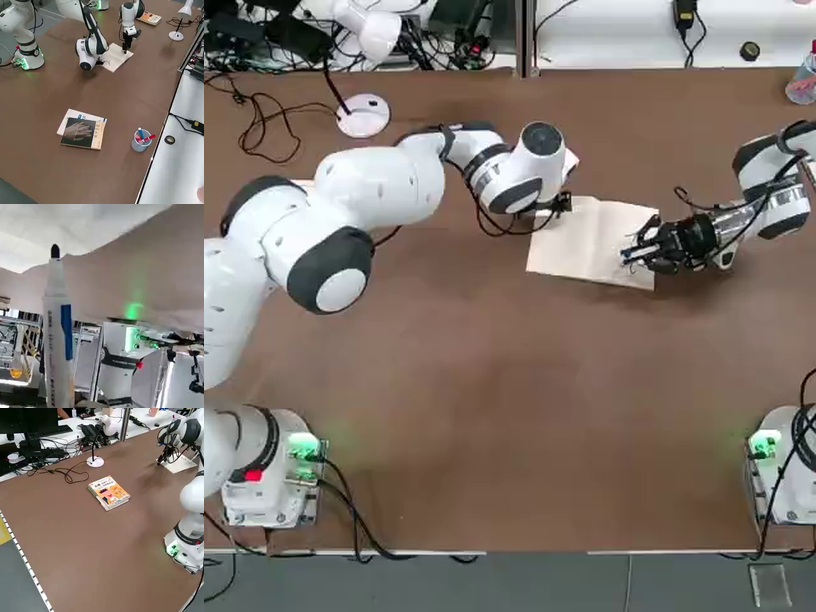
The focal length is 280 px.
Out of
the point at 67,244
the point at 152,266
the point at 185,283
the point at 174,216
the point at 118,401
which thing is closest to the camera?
the point at 174,216

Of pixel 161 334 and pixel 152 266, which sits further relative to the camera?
pixel 161 334

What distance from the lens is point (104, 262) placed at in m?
0.263

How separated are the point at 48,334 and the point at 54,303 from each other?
15 mm

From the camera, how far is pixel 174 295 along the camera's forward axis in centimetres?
35.5

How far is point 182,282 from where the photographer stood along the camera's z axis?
0.286 metres

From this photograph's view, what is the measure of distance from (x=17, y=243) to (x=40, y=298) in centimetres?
43.5

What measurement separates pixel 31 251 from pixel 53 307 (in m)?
0.107

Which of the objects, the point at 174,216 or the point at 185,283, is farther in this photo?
the point at 185,283

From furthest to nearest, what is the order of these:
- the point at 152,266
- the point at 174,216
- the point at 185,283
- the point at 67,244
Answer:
the point at 185,283 > the point at 152,266 > the point at 67,244 > the point at 174,216

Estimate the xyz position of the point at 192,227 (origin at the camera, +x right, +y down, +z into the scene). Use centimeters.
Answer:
(5.0, -4.3, 16.2)

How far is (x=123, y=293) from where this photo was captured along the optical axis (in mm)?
408

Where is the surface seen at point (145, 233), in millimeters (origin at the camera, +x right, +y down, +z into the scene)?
(27, -45, 179)

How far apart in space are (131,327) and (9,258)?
24.57 inches

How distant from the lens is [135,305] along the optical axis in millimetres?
503

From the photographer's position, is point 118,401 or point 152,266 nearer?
point 152,266

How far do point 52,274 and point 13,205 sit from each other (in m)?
0.042

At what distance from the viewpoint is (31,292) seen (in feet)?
1.822

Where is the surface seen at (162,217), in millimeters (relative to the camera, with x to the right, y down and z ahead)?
(32, -47, 154)

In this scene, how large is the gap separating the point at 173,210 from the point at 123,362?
746mm

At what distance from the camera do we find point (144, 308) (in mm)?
515

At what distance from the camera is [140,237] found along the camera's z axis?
0.187 metres

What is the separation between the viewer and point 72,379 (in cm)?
13.6
